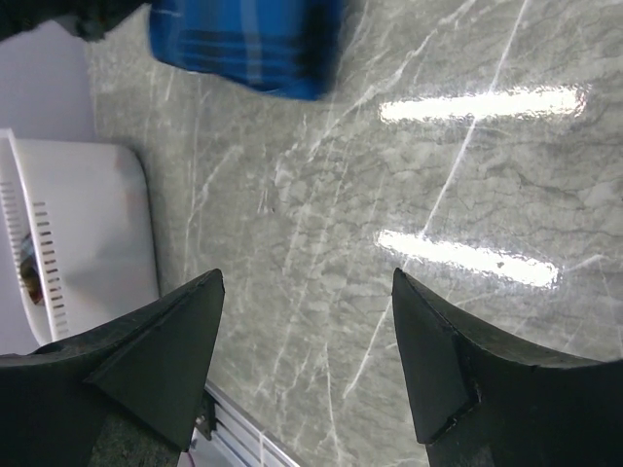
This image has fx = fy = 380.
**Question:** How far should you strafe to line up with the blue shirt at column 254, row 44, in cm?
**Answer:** 4 cm left.

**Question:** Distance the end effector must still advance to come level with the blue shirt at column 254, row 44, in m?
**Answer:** 0.19 m along the approach axis.

